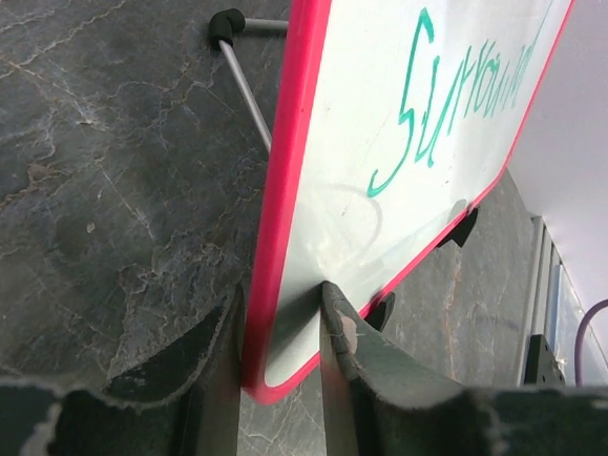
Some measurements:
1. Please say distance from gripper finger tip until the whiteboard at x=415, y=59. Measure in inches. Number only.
3.4
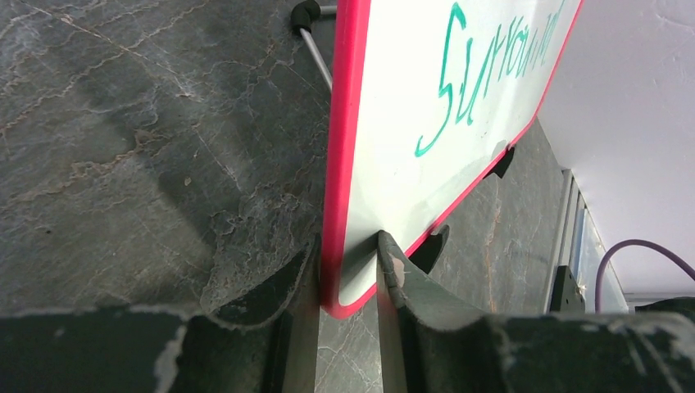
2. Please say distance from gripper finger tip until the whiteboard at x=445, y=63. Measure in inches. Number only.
3.2
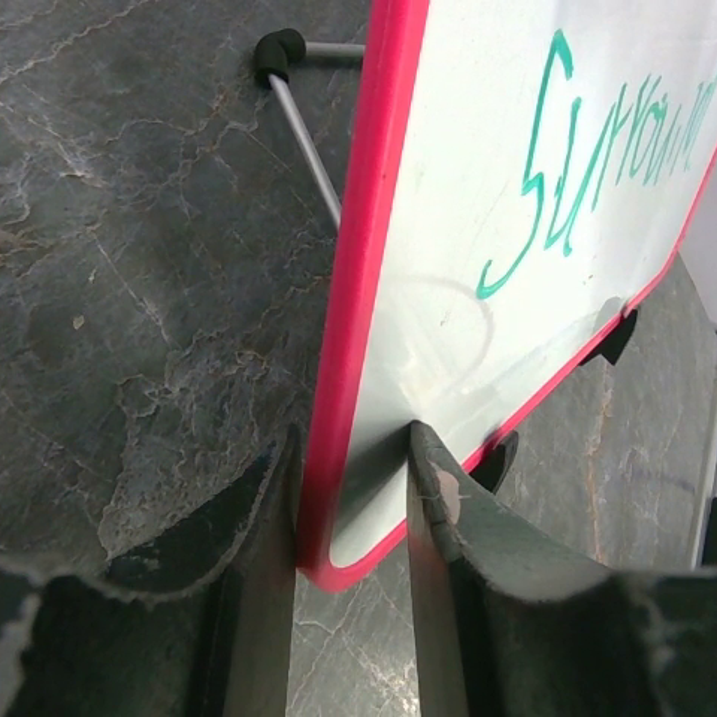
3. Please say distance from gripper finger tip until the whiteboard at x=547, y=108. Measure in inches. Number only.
3.4
